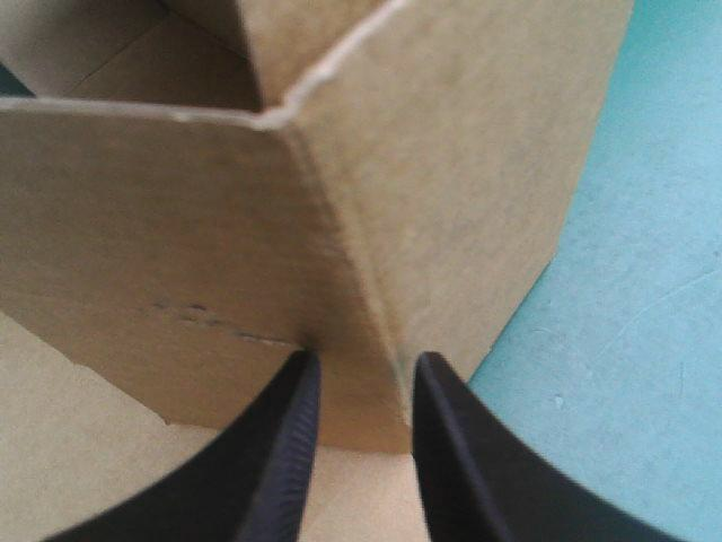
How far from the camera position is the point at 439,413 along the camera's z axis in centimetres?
9.3

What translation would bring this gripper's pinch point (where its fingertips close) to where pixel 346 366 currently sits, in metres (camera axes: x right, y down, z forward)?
(-0.004, -0.003, 0.009)

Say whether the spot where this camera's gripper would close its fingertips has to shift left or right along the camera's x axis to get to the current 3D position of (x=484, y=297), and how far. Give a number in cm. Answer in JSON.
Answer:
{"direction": "right", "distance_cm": 3.7}

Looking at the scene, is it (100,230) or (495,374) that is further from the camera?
(495,374)

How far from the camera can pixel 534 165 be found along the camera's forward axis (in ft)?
0.477

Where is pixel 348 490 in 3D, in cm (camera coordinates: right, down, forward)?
(-0.4, 9.3, 21.3)

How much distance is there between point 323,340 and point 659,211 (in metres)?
0.191

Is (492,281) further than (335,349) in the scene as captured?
Yes

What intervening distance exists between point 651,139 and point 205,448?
25.3 cm

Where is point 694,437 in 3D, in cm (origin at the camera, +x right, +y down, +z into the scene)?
(12.1, 7.0, 20.4)

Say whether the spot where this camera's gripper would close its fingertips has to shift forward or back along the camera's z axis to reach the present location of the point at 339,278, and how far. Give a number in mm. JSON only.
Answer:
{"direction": "back", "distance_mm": 29}

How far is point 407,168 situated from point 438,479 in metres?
0.051

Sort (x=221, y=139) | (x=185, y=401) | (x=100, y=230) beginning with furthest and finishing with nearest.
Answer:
(x=185, y=401)
(x=100, y=230)
(x=221, y=139)

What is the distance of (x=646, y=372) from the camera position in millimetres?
216

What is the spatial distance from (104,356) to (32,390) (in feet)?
0.357

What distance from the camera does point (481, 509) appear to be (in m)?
0.066

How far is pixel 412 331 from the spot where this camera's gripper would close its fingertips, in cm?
1.7

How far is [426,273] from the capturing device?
0.117 metres

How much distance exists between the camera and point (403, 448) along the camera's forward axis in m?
0.207

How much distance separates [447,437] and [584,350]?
0.514 feet

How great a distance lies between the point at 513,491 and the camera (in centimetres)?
7.0

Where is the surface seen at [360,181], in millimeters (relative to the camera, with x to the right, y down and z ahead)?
(0, -9, 79)

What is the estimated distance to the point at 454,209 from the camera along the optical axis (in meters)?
0.113

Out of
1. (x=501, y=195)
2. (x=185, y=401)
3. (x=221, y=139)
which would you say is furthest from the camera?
(x=185, y=401)

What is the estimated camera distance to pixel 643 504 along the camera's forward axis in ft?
0.646

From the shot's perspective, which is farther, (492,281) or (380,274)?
(492,281)
